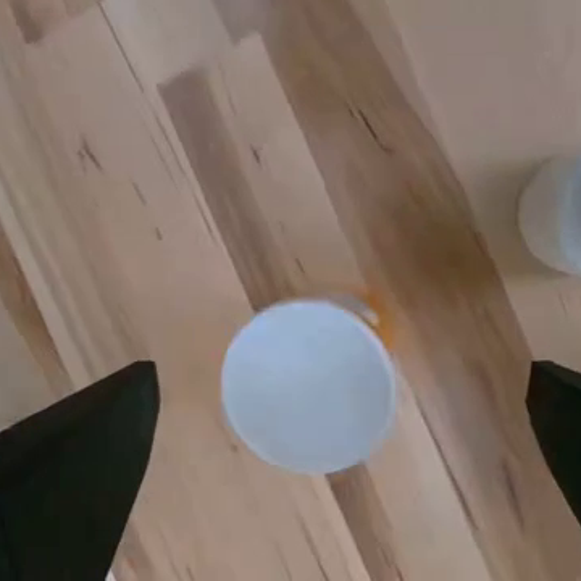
Question: Is the white cap more than 0.087 m wide, edge to edge? Write 1 for yes and 0 for no.
Answer: 0

Question: Guess how far the white cap is from the lens. Answer in metres.
Answer: 0.133 m

